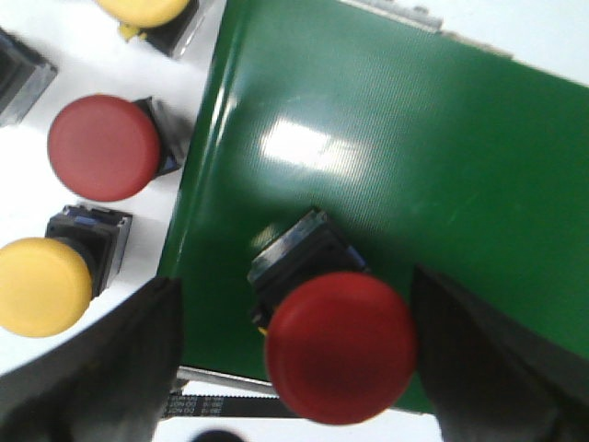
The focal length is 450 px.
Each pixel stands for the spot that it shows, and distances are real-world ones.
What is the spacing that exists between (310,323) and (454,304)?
0.112 feet

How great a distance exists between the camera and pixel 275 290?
14.7 centimetres

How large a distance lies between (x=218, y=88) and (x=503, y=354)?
0.130 meters

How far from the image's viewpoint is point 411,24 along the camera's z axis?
17.1 centimetres

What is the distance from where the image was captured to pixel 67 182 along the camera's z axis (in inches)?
6.40

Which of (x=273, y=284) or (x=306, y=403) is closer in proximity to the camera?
(x=306, y=403)

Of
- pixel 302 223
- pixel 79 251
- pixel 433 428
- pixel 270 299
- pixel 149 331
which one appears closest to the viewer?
pixel 149 331

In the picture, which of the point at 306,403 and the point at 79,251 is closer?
the point at 306,403

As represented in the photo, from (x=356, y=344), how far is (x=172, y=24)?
151 mm

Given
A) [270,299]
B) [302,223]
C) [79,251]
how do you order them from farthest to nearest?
[79,251]
[302,223]
[270,299]

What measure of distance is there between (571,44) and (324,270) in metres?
0.207

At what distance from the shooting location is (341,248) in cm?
15.0

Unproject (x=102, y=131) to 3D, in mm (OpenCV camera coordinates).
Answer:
(-68, -24, 160)

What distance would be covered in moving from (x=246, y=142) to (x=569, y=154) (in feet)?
0.434

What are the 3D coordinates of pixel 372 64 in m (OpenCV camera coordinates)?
(0.029, -0.052, 0.172)

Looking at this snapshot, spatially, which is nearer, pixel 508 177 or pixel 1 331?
pixel 508 177

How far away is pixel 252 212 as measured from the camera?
17.7 centimetres

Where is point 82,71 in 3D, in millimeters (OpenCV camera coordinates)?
(-106, -64, 226)

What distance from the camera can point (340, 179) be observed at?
0.179m

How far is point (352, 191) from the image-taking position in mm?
180

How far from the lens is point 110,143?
0.528ft

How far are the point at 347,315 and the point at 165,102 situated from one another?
0.535 ft

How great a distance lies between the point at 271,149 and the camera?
17.3 centimetres
